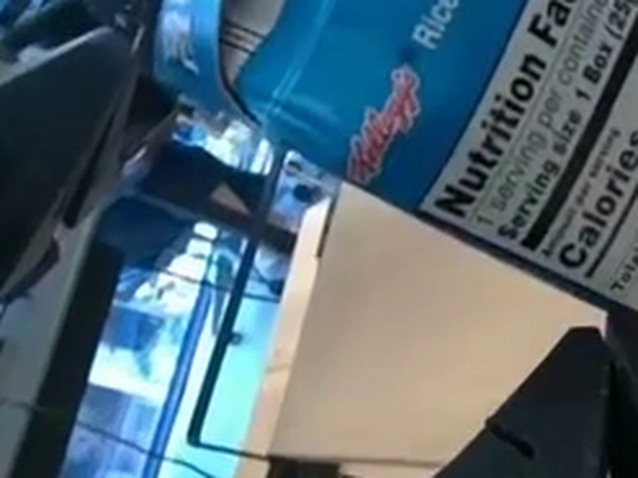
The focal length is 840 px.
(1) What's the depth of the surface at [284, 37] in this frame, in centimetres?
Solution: About 8.9 cm.
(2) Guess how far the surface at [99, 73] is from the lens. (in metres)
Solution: About 0.218 m.
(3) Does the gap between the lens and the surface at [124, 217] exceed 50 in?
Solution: Yes.
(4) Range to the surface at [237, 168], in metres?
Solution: About 2.593 m.
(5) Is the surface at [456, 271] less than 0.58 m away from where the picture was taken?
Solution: Yes.
